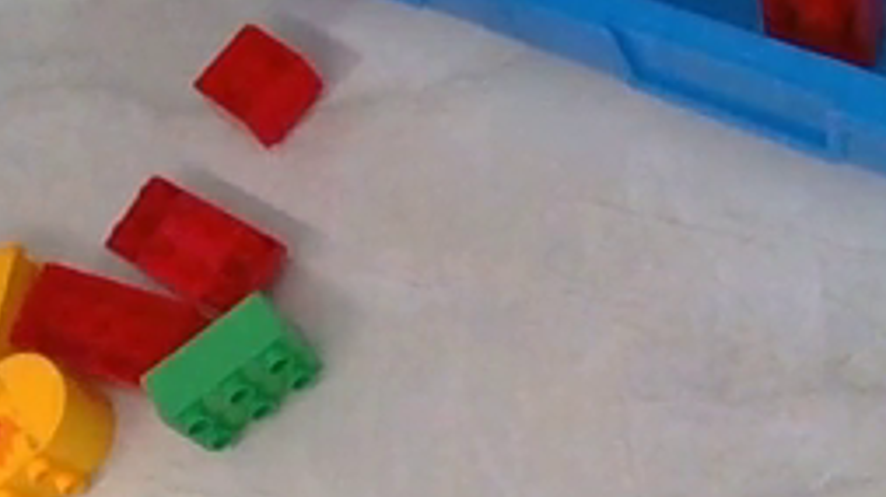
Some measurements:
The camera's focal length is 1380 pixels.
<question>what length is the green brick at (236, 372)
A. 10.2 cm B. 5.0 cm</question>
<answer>B.</answer>
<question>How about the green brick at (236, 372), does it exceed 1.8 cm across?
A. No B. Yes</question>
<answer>B.</answer>
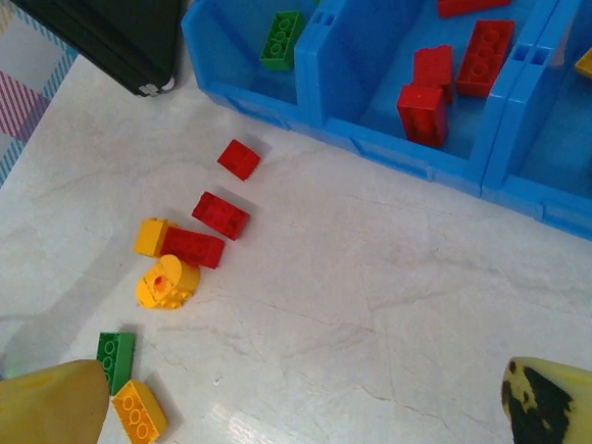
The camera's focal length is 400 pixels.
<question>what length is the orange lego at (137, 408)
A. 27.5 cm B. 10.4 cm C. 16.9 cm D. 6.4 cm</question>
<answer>D.</answer>
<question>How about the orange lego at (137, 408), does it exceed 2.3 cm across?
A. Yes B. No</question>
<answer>A.</answer>
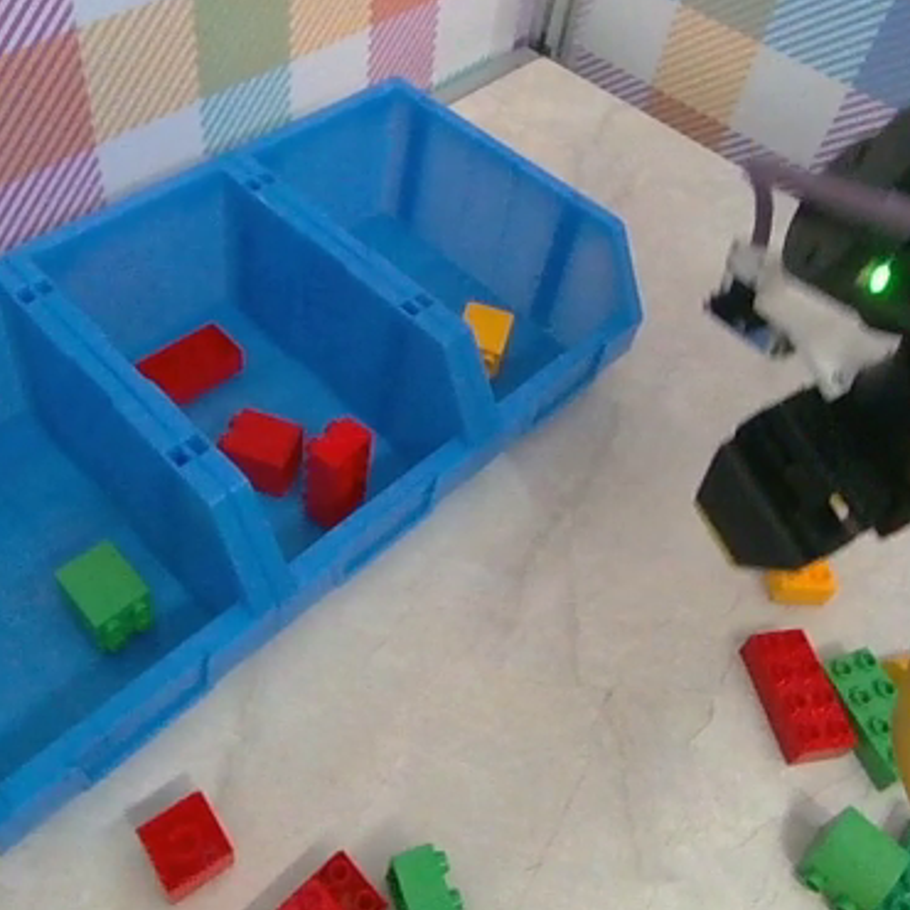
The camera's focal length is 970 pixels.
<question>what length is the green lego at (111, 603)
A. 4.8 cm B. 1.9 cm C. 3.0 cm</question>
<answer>A.</answer>
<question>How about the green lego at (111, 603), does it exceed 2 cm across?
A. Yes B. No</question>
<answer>A.</answer>
